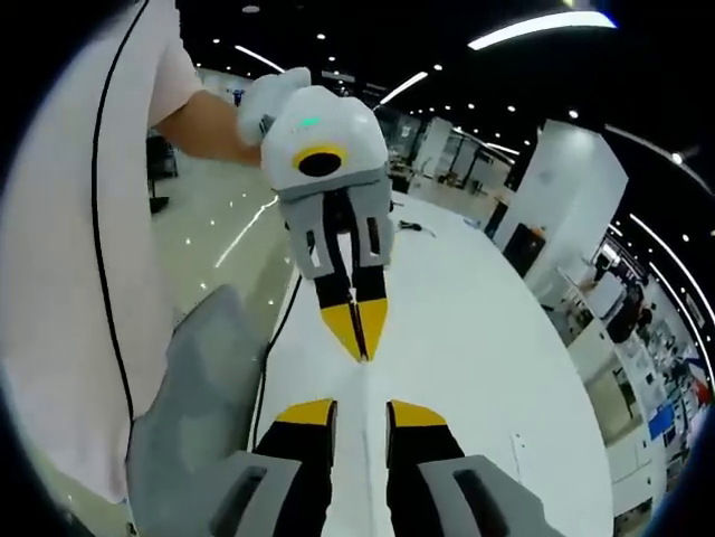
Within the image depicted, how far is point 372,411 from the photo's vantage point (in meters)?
0.40

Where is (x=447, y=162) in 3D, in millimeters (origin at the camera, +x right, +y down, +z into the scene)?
(2199, -3105, 4981)

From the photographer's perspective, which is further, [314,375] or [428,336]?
[428,336]

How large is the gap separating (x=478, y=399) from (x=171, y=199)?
390.7 cm

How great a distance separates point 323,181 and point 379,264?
68 mm

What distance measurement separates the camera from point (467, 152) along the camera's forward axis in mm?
4675

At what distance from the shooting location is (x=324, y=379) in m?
0.42

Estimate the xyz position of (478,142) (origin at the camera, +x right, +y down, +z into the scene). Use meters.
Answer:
(2.929, -3.550, 4.426)

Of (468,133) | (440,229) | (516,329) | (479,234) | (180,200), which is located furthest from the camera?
(468,133)

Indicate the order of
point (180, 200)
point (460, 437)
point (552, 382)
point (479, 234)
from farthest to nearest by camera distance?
point (180, 200), point (479, 234), point (552, 382), point (460, 437)

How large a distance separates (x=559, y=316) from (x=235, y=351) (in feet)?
10.77

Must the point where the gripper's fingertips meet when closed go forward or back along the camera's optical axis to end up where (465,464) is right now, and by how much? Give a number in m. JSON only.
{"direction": "back", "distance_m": 0.077}

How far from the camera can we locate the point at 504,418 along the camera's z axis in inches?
17.15

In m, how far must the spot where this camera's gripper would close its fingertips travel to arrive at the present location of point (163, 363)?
0.26

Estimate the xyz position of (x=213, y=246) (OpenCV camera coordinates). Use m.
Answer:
(-1.460, -0.415, 2.035)

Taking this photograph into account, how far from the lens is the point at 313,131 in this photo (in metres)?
0.10

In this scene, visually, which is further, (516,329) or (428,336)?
(516,329)

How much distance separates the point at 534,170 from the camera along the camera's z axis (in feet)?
7.25

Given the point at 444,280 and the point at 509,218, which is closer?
the point at 444,280

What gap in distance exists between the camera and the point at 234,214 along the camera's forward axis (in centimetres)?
257.6

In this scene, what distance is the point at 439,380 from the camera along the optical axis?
0.49 metres

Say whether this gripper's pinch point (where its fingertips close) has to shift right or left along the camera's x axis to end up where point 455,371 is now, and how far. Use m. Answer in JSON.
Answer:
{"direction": "right", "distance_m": 0.225}

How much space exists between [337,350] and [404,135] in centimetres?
592.9

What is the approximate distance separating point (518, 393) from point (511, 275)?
2.650 feet

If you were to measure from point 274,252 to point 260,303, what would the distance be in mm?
712

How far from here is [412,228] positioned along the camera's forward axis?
1.12 m

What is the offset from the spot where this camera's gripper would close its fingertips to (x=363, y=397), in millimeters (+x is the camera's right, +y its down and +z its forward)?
(-2, 154, 289)
